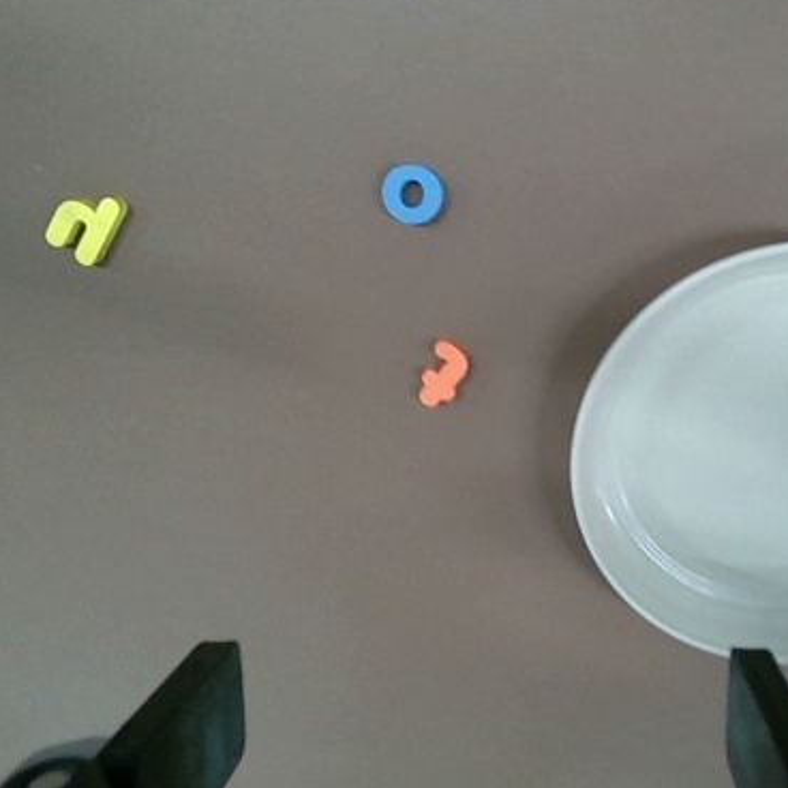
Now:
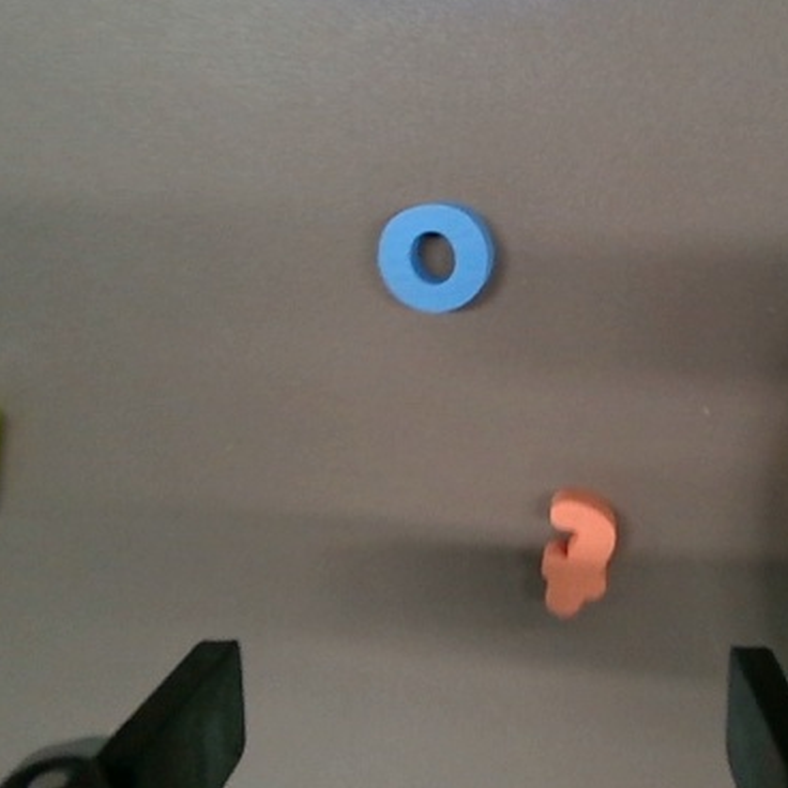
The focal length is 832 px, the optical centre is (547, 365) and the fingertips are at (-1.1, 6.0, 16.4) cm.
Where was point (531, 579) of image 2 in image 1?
[414, 380]
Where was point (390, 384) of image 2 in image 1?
[368, 254]
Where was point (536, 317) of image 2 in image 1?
[457, 241]
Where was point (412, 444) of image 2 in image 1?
[370, 290]
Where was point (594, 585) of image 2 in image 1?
[448, 393]
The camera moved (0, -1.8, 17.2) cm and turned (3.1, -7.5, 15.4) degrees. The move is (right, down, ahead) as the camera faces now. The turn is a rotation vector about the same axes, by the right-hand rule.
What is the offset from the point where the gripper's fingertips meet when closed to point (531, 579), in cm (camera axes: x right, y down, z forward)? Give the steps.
Match in image 1: (414, 380)
Lens distortion: small
With the camera's turn undone = (414, 380) rotated by (-3.1, 7.5, -15.4) degrees = (537, 444)
Shift in y = 444 - 579 = -135 px
Pixels from centre = 444 - 365 = 79 px
Depth = (focal length · move down - pixels from centre · move ahead) / shift = (832 · (-1.8) - 79 · 17.2) / (-135) = (-1497.6 - 1358.8) / (-135) = -2856.4 / (-135) = 21.2 cm
Right of the camera = (x - centre x) · depth / focal length = (531 - 547) · 21.2 / 832 = -0.4 cm
Down from the camera = (y - centre y) · depth / focal length = (579 - 365) · 21.2 / 832 = 5.5 cm
Offset = (right, down, depth) - fingertips = (-0.4, 5.5, 21.2) - (-1.1, 6.0, 16.4) = (0.7, -0.5, 4.8) cm
Between the fingers? no
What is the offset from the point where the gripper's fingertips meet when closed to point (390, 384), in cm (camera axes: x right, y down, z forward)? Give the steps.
Match in image 1: (368, 254)
Lens distortion: small
With the camera's turn undone = (368, 254) rotated by (-3.1, 7.5, -15.4) degrees = (462, 337)
Shift in x = 462 - 390 = 72 px
Pixels from centre = 462 - 547 = -85 px
Depth = (focal length · move right - pixels from centre · move ahead) / shift = (832 · 0 - (-85) · 17.2) / 72 = (0 - (-1462)) / 72 = 1462 / 72 = 20.3 cm
Right of the camera = (x - centre x) · depth / focal length = (390 - 547) · 20.3 / 832 = -3.8 cm
Down from the camera = (y - centre y) · depth / focal length = (384 - 365) · 20.3 / 832 = 0.5 cm
Offset = (right, down, depth) - fingertips = (-3.8, 0.5, 20.3) - (-1.1, 6.0, 16.4) = (-2.7, -5.5, 3.9) cm
Between the fingers? no
